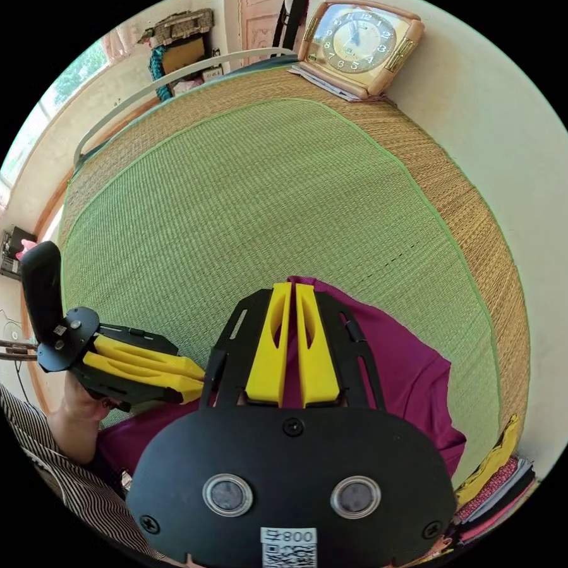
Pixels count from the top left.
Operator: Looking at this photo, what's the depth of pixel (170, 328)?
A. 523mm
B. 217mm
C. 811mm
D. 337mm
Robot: B
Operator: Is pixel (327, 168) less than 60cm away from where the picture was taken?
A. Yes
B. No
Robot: A
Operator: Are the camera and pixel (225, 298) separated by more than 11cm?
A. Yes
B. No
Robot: A
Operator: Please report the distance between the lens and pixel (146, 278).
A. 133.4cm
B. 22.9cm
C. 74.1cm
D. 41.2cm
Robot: B
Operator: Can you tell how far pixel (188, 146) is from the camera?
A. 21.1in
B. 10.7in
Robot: B
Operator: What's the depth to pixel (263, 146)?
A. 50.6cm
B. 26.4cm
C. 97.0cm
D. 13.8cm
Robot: B
